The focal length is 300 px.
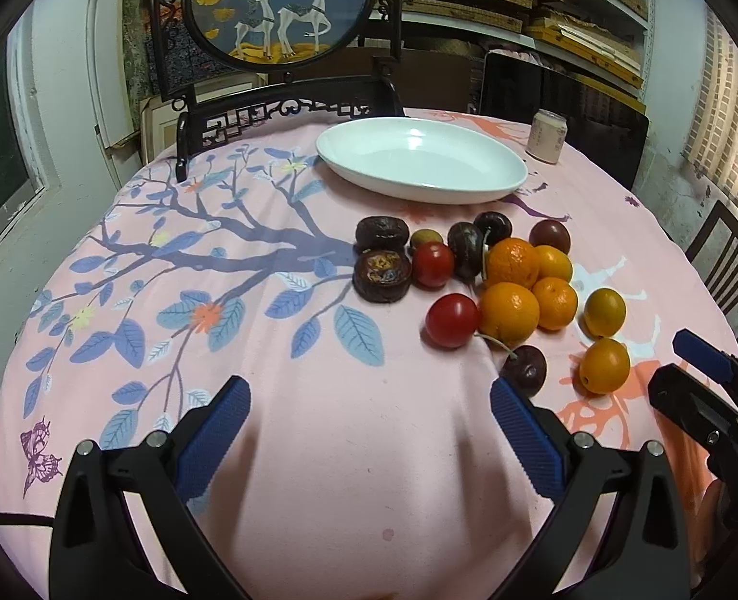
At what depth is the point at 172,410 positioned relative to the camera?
0.449 ft

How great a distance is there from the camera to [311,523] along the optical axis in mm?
107

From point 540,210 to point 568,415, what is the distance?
247 mm

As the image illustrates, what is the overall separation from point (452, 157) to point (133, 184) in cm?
48.4

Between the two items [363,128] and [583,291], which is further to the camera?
[363,128]

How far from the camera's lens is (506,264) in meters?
0.179

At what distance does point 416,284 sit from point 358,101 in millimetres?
420

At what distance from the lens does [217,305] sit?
0.190 m

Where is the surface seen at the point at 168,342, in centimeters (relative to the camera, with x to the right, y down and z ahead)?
(-13.7, 3.0, 16.8)

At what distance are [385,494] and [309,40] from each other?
0.552 meters

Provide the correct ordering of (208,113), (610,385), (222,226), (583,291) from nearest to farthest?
1. (610,385)
2. (583,291)
3. (222,226)
4. (208,113)

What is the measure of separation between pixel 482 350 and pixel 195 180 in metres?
0.394

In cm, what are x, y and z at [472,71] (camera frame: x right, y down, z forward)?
(42.2, -92.2, 87.8)

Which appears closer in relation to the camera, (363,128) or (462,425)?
(462,425)

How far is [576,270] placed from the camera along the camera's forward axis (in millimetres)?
228

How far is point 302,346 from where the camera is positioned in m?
0.172

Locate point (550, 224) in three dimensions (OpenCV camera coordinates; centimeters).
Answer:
(15.9, -6.5, 21.8)

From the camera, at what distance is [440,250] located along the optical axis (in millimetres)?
191

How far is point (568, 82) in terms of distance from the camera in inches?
31.75

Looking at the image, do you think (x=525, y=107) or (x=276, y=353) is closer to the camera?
(x=276, y=353)

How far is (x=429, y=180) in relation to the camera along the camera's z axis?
308mm

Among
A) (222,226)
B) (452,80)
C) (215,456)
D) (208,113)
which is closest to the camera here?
(215,456)
